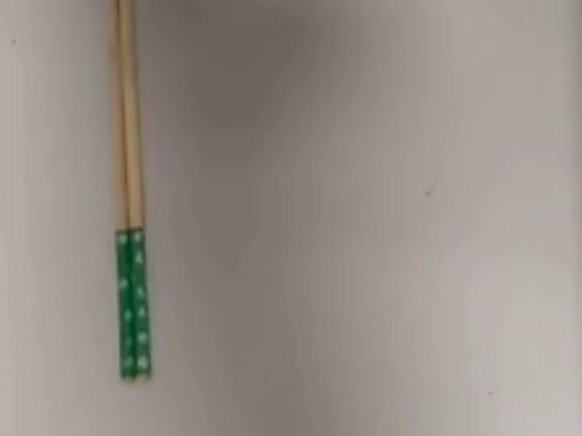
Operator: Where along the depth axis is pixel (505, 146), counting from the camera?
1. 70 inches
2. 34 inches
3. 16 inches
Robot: 3
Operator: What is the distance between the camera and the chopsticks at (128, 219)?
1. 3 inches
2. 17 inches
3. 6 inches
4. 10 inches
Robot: 2
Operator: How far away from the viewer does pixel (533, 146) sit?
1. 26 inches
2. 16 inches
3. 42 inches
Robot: 2
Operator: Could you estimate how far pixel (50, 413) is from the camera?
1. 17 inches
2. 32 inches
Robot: 1
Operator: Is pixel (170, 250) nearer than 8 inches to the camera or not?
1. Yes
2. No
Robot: 2
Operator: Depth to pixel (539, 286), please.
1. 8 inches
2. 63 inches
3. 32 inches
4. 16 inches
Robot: 4
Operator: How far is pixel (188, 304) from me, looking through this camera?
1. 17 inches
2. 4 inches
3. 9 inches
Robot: 1
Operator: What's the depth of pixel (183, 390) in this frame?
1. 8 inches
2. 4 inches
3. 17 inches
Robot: 3
